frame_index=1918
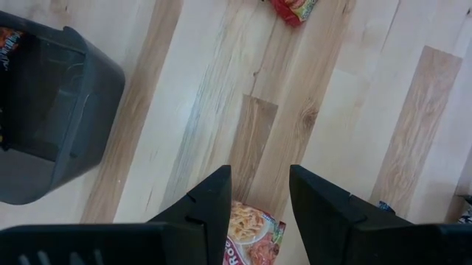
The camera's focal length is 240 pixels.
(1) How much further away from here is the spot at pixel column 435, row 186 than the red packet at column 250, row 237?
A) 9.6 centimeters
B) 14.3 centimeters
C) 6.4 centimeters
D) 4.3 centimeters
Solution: D
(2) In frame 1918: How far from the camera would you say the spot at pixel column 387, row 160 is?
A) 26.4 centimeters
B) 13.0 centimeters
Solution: A
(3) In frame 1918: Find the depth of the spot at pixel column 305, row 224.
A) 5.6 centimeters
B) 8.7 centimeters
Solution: B
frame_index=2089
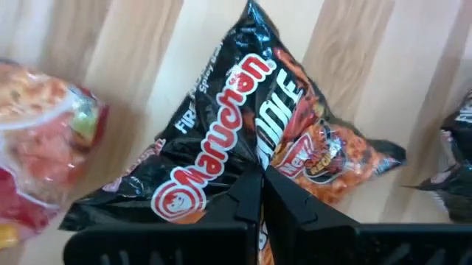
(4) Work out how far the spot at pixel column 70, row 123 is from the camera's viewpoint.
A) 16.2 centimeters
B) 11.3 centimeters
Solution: B
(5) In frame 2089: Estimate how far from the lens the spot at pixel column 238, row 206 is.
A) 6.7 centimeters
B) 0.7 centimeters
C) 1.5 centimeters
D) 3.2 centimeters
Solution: A
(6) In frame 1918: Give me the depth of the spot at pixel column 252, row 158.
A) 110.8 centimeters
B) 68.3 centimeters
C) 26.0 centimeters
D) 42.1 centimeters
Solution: C
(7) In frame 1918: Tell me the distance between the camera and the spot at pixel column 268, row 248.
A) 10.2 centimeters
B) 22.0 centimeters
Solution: B
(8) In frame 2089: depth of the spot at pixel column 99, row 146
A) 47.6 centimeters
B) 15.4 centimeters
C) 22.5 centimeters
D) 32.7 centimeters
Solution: B
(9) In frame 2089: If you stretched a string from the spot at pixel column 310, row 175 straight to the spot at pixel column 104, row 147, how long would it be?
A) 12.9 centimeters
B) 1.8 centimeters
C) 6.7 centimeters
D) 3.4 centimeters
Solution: A
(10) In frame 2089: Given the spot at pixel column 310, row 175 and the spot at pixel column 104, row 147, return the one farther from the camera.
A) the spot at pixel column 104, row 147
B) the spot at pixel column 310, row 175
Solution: A
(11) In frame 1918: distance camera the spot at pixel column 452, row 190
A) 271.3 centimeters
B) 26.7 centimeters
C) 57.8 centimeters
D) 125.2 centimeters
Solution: B
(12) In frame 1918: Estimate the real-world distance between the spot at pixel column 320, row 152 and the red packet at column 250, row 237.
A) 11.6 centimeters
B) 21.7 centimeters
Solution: A
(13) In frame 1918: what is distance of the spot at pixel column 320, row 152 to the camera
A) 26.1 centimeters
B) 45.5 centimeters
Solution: A
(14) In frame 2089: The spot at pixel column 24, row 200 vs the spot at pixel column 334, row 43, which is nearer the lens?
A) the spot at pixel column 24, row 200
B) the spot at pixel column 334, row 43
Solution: A
